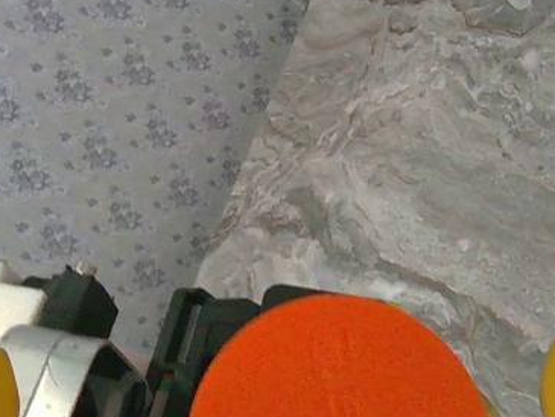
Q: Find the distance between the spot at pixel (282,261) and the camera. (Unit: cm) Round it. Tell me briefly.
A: 65 cm from the camera.
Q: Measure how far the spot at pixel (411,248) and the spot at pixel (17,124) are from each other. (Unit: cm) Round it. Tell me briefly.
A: Roughly 46 cm.
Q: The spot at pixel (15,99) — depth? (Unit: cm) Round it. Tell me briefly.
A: Estimated at 66 cm.
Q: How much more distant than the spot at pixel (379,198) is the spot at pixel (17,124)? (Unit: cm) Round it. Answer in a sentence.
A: The gap is 9 cm.
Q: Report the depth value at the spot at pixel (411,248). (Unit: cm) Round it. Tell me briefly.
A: 53 cm.
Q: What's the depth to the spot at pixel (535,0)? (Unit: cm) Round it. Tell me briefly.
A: Somewhere near 52 cm.
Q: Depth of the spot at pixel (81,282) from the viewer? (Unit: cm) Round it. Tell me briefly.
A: 14 cm or so.
